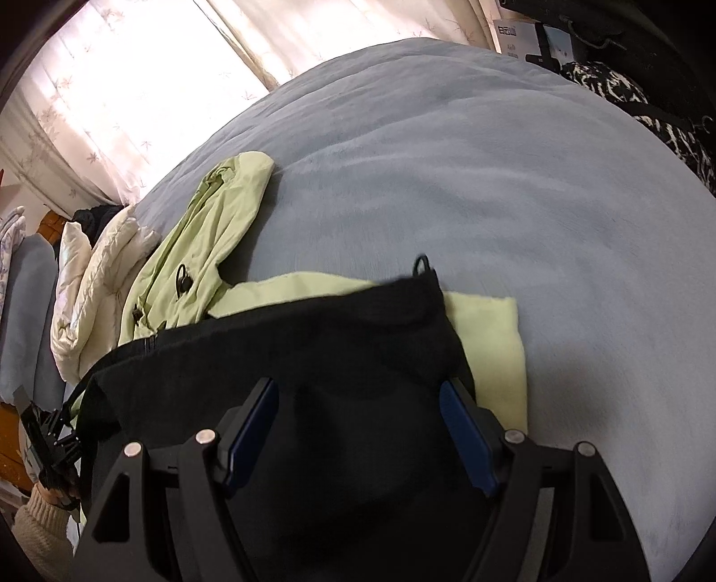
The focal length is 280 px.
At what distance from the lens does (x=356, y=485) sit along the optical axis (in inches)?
4.09

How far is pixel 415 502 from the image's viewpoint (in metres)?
0.093

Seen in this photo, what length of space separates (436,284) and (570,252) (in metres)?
0.083

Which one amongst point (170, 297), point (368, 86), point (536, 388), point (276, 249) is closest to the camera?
point (536, 388)

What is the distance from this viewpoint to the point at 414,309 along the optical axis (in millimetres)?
133

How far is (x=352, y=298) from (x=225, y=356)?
0.305ft

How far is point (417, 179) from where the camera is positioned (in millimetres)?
193

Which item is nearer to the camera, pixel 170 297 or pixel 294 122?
pixel 170 297

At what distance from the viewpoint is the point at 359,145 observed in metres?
0.254

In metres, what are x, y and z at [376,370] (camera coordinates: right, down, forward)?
(0.008, 0.030, 0.130)

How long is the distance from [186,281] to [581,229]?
12.72 inches

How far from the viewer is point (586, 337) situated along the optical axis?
0.317ft

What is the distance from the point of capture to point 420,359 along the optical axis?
0.123m

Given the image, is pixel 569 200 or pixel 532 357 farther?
pixel 569 200

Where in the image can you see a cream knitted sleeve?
(38,524)

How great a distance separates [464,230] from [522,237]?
3.6 centimetres

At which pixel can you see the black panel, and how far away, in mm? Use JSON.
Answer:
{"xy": [291, 358], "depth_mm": 146}

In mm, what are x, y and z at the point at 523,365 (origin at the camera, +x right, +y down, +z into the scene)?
(72, 25, 104)

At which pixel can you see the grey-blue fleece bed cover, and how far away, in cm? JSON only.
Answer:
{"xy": [470, 170], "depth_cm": 17.6}

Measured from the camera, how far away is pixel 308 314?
0.150m
